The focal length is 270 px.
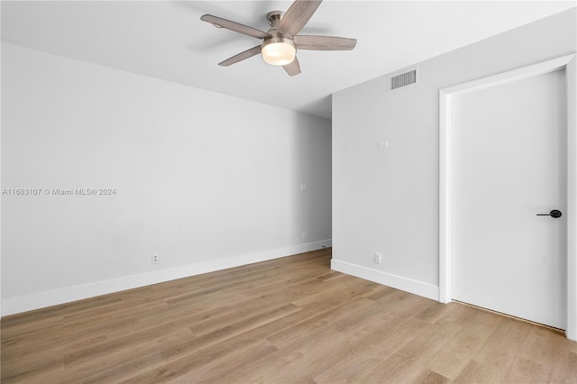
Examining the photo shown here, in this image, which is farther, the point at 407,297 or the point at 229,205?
the point at 229,205

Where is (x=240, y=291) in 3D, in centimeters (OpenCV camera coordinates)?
(-57, 119, 327)

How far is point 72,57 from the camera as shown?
9.71 feet

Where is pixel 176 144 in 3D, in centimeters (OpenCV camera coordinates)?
(-154, -65, 377)

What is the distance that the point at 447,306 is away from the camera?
2820 mm

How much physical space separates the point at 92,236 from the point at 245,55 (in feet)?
8.64

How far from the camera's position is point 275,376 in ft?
5.83

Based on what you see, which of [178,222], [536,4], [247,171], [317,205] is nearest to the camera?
[536,4]

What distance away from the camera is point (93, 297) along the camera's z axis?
3.09 metres

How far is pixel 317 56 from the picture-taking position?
2.98 m

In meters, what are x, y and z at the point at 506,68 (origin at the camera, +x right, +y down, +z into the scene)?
(1.99, -1.13, 2.51)

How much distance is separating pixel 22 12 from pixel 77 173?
1.52 m

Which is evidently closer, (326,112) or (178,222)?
(178,222)

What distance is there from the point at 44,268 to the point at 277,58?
316 centimetres

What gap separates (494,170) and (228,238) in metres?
3.48

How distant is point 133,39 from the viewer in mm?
2613

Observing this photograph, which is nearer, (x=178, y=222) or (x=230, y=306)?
(x=230, y=306)

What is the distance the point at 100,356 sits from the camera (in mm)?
2014

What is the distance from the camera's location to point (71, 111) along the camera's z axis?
9.92 ft

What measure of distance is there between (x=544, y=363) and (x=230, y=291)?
111 inches

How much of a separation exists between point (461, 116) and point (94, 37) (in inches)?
146

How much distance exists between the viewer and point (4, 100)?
106 inches

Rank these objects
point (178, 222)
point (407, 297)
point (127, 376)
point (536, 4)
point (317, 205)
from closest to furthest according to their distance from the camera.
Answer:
1. point (127, 376)
2. point (536, 4)
3. point (407, 297)
4. point (178, 222)
5. point (317, 205)
